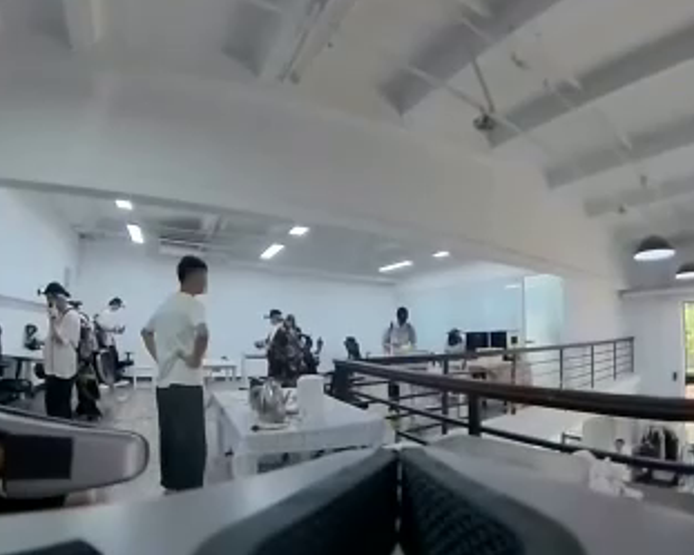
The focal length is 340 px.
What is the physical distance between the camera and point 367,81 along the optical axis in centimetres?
294.6

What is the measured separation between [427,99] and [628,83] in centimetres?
203.8

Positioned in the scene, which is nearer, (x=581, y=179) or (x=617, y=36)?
(x=617, y=36)

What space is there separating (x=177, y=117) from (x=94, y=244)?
4.514 meters

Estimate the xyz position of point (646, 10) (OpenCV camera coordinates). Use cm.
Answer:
(233.8, -225.7, 163.0)

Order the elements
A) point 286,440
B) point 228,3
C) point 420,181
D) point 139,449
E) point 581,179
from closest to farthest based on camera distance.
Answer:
point 139,449
point 286,440
point 228,3
point 420,181
point 581,179

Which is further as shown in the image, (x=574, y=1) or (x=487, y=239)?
(x=487, y=239)

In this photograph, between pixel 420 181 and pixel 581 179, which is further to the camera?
pixel 581 179

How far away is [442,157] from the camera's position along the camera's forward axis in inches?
141.31

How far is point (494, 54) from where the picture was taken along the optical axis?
2384 millimetres

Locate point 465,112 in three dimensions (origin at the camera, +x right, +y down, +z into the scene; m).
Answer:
(1.267, -1.856, 3.347)

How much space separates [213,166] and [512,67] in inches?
110.14

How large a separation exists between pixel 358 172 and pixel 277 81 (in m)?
1.062

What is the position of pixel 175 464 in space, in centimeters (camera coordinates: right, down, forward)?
(-117.3, 122.3, 200.5)

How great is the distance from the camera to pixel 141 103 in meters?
2.203

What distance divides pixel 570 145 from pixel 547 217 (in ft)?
3.940

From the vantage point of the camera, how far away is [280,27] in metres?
2.150

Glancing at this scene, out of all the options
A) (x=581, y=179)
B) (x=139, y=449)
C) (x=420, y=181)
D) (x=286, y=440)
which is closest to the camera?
(x=139, y=449)

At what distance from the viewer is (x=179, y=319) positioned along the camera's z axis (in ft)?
6.847

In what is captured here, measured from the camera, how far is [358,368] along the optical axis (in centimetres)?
243.4

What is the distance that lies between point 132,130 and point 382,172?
212.8 centimetres

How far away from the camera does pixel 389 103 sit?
3194 mm

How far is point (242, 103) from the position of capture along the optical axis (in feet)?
8.390
